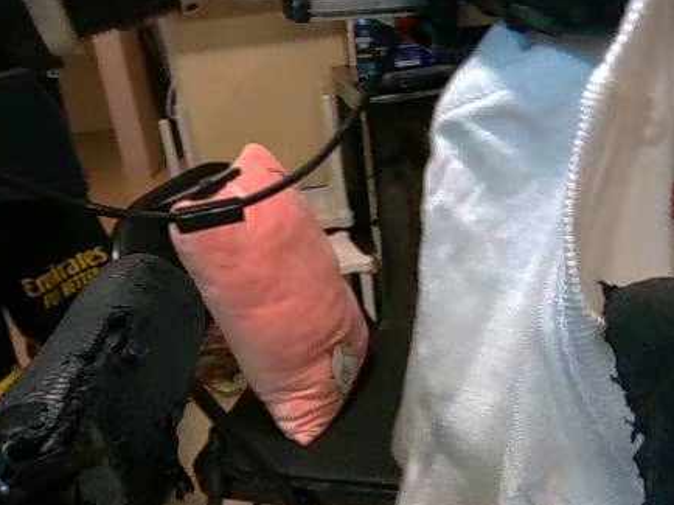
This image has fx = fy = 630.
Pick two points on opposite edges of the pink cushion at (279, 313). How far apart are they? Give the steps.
Real size ~ 19.2 cm
Edge pixels: (228, 341), (345, 278)
Size in pixels = sqrt((345 - 228)**2 + (341 - 278)**2) = 133 px
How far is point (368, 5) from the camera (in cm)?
19.2
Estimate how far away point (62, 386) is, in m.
0.064
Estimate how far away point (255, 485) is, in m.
0.807
